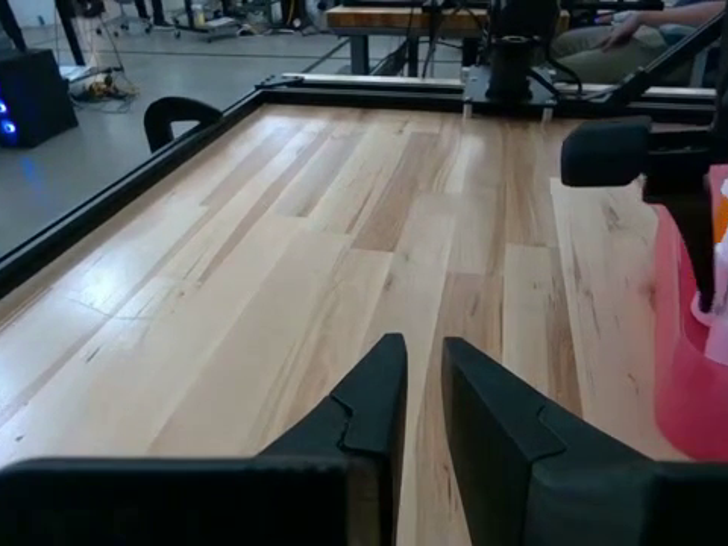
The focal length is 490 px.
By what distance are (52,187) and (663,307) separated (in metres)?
2.965

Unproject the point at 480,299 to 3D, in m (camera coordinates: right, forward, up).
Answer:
(0.083, 0.347, -0.019)

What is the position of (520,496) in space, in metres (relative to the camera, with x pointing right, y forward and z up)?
(0.020, 0.061, -0.029)

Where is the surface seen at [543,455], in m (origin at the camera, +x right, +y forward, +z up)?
(0.022, 0.058, -0.022)

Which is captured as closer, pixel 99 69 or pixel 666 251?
pixel 666 251

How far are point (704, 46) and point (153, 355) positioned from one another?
715 mm

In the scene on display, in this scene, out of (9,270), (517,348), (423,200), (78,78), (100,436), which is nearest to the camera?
(100,436)

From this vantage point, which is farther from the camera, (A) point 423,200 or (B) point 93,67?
(B) point 93,67

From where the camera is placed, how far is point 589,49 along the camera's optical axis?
1920 millimetres

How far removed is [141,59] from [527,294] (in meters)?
5.504

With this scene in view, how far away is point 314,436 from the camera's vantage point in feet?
0.207

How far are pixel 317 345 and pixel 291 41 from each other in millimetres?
5498

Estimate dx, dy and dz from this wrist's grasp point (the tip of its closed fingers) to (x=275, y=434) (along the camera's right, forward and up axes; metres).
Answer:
(-0.062, 0.154, -0.066)

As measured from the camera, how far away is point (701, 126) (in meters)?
0.632

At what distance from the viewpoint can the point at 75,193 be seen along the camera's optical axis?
2520 mm

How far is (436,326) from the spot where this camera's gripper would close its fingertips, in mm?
220

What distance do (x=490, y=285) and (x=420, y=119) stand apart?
0.390 meters

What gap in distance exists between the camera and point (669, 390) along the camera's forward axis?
0.232 meters

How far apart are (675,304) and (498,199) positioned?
0.247 metres

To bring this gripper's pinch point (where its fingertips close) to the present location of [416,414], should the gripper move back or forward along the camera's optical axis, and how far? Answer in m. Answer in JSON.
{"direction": "forward", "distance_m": 0.159}

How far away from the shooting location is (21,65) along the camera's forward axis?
2956 mm

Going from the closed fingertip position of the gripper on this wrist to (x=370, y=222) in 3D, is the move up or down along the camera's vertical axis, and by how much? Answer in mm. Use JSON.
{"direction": "up", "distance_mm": 66}

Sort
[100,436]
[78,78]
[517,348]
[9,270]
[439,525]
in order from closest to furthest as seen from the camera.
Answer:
1. [439,525]
2. [100,436]
3. [517,348]
4. [9,270]
5. [78,78]

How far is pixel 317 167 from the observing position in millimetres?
552

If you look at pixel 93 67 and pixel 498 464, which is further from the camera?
pixel 93 67

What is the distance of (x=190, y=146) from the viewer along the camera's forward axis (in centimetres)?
59.5

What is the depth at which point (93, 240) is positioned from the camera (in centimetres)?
43.7
